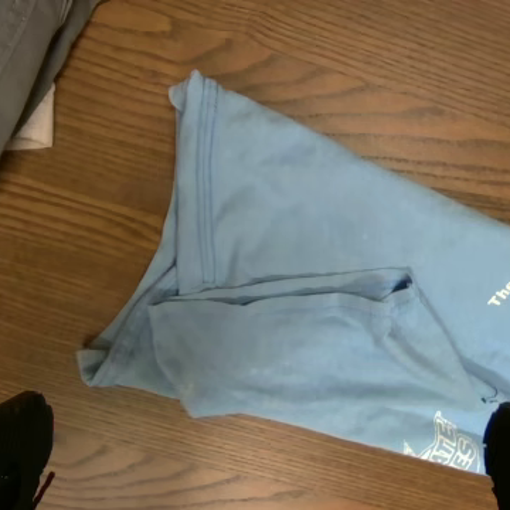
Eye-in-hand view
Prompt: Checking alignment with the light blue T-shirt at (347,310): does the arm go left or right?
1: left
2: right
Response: 2: right

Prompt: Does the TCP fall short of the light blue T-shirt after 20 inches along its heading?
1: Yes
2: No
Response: 2: No

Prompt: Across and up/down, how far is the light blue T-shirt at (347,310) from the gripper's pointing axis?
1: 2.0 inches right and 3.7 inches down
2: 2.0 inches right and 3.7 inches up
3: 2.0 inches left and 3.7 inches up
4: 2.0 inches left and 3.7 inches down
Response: 1: 2.0 inches right and 3.7 inches down

